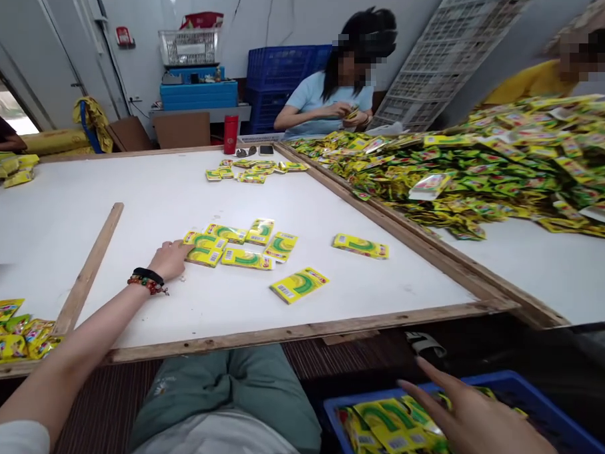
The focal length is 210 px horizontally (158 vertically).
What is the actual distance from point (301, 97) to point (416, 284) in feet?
4.150

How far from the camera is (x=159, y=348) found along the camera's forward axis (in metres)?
0.265

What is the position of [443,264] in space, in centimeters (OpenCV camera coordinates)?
(28.8, 11.7, 66.5)

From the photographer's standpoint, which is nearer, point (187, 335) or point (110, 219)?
point (187, 335)

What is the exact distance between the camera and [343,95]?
4.258ft

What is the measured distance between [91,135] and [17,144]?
84.2 centimetres

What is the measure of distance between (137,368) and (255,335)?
0.823 m

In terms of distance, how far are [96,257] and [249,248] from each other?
38.5 centimetres

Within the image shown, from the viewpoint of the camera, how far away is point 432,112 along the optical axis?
3339 millimetres

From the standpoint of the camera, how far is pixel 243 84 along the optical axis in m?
2.515

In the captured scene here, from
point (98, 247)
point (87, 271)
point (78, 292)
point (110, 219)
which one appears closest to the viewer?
point (78, 292)

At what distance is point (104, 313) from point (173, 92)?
8.035ft

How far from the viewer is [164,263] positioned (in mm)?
341

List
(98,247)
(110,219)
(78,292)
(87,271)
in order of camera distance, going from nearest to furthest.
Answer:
(78,292) → (87,271) → (98,247) → (110,219)

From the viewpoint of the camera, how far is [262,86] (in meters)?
2.073

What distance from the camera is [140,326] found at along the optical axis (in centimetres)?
28.9

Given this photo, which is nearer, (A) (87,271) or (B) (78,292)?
(B) (78,292)

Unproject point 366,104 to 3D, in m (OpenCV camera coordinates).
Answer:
(0.315, -0.911, 1.480)

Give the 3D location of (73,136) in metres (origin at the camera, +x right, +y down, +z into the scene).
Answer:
(-1.820, -1.053, 1.174)

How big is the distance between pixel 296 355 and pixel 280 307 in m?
0.733

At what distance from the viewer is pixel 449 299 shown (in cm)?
59.9

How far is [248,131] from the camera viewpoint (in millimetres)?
2510
